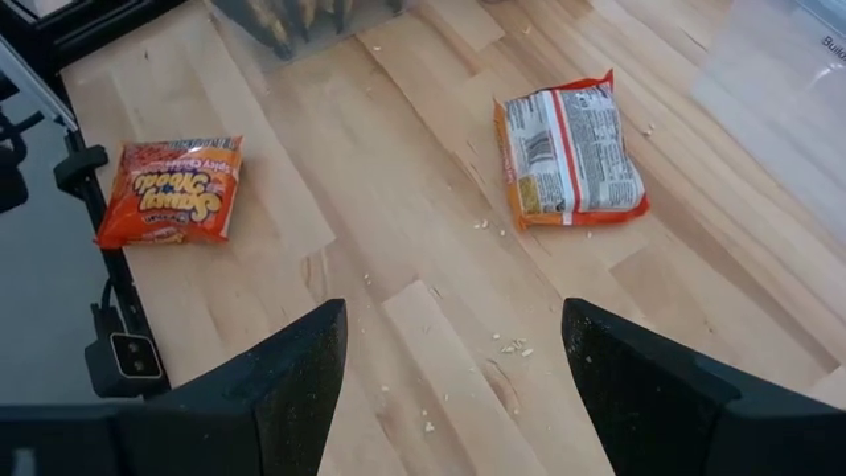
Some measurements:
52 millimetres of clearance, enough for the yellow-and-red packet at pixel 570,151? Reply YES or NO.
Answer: NO
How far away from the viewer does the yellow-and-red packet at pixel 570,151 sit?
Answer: Roughly 37.4 centimetres
